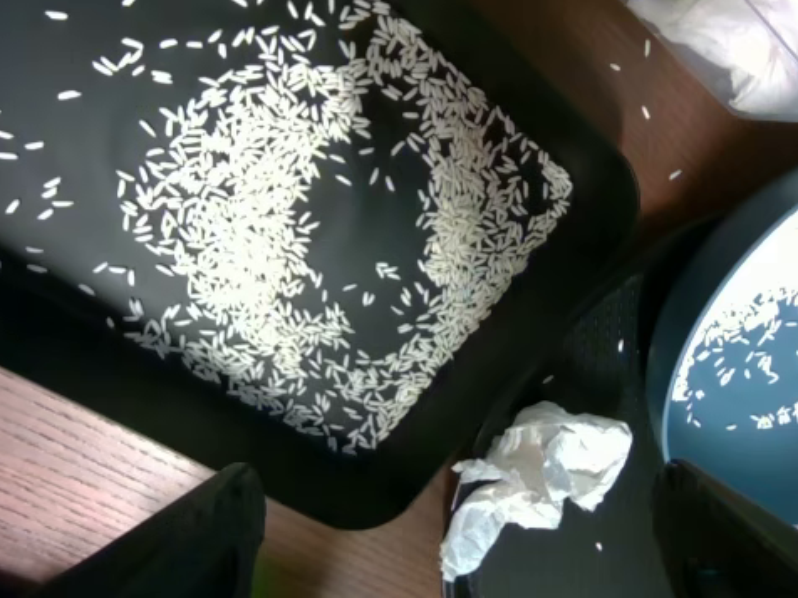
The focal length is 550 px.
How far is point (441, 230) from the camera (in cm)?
23.5
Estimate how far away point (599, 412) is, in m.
0.275
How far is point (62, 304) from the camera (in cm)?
20.9
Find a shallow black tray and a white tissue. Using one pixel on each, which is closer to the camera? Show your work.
Shallow black tray: at (14, 315), depth: about 19.6 cm
White tissue: at (554, 461), depth: about 24.4 cm
Comparison: 19.6 < 24.4
Closer to the camera: shallow black tray
